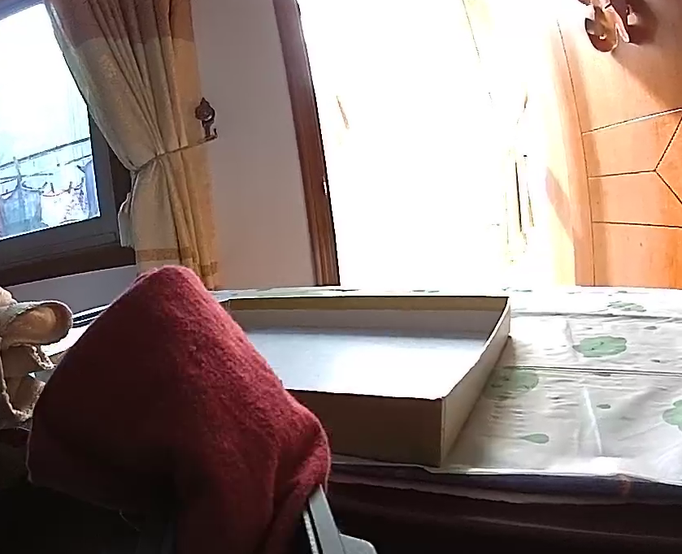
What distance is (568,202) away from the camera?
1398 millimetres

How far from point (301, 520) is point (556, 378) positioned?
0.239 meters

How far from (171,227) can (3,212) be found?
0.714m

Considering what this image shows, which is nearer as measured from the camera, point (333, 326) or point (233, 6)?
point (333, 326)

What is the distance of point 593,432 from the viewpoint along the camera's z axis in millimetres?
204

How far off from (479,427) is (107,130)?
1.292 m

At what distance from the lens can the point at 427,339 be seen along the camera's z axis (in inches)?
15.25

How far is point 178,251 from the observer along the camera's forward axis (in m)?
1.236

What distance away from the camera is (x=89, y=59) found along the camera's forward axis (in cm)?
116.0

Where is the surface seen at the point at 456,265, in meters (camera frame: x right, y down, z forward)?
(0.680, -0.084, 2.900)

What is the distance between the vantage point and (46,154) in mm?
1386

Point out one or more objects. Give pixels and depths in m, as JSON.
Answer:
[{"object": "red underwear", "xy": [180, 411], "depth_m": 0.093}]

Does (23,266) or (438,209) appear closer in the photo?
(23,266)

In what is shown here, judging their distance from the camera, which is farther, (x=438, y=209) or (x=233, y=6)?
(x=438, y=209)

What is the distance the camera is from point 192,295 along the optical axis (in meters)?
0.117

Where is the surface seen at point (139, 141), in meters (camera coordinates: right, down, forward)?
(-0.510, -0.376, 1.217)

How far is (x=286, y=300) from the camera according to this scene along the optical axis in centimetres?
49.9

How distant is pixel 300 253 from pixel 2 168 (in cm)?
105.8
